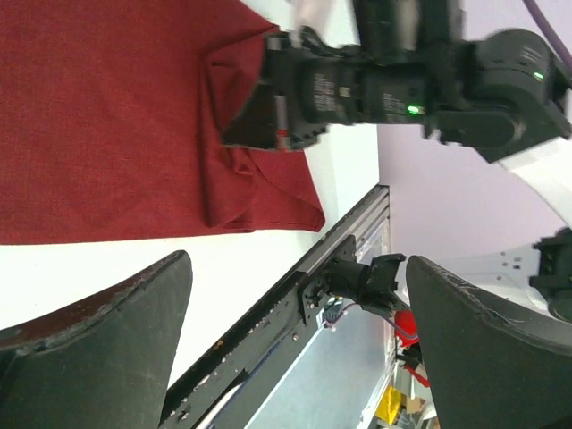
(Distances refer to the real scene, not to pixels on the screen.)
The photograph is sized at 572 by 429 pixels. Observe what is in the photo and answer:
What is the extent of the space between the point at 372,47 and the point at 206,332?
1.101 feet

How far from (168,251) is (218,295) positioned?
96 millimetres

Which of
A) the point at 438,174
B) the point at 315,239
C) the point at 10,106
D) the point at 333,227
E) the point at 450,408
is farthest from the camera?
the point at 438,174

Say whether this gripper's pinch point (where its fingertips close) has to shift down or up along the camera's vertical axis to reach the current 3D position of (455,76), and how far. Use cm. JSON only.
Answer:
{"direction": "up", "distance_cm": 11.2}

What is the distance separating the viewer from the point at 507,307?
9.0 centimetres

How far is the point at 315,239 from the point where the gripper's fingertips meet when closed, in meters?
0.481

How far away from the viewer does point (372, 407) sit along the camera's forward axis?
997 mm

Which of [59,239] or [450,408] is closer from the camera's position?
[450,408]

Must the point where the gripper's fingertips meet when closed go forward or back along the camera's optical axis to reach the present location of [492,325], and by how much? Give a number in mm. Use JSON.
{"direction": "back", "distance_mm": 70}

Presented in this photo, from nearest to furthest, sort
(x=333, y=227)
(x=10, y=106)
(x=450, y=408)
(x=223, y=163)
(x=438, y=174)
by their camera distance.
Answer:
(x=450, y=408), (x=10, y=106), (x=223, y=163), (x=333, y=227), (x=438, y=174)

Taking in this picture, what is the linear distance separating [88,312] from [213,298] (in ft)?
1.170

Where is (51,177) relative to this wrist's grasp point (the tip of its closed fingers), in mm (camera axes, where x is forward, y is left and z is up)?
(127, 170, 45)

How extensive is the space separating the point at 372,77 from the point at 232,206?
0.215 meters

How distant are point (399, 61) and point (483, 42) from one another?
0.067 m

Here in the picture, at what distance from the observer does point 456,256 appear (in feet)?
2.822

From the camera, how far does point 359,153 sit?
0.734 metres

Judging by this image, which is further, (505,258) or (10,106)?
(505,258)

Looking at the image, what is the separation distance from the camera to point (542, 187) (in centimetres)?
29.3

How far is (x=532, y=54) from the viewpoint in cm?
25.5

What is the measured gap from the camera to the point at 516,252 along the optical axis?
441 mm

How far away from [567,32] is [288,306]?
616 millimetres

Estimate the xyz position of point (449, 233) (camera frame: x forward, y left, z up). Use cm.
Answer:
(84.8, -36.7, -4.3)

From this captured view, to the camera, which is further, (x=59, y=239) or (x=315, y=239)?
(x=315, y=239)

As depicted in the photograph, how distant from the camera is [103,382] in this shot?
0.085 meters

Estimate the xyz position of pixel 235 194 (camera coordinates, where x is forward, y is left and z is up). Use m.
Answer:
(0.440, 0.057, 0.023)

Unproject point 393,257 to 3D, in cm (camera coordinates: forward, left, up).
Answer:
(59.8, -17.0, -6.8)

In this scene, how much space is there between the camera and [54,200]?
0.279 metres
